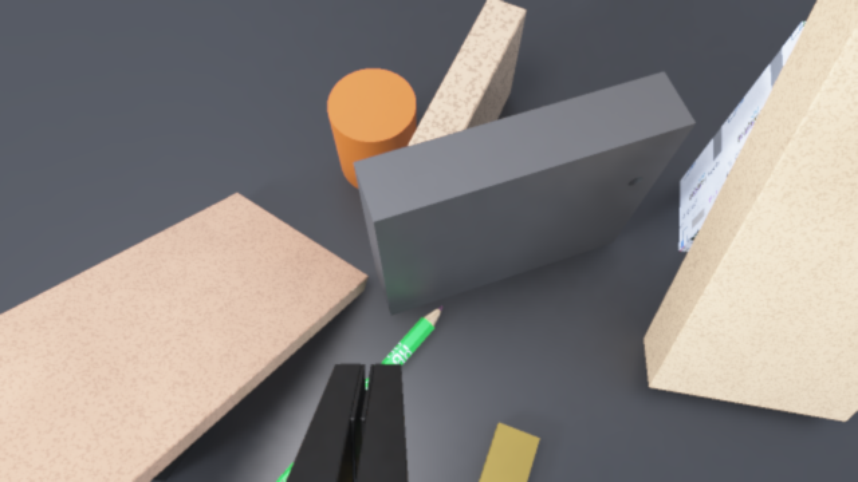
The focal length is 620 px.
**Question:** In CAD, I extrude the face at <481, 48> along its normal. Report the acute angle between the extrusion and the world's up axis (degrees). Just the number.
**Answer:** 0

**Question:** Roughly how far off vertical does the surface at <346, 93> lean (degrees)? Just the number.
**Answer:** 90

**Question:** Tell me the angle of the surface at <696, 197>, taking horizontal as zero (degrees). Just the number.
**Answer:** 90

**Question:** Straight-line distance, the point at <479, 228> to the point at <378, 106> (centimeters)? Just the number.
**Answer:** 9

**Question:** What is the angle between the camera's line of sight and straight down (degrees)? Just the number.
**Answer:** 23

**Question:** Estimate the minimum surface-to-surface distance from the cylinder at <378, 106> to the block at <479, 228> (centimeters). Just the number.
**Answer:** 4

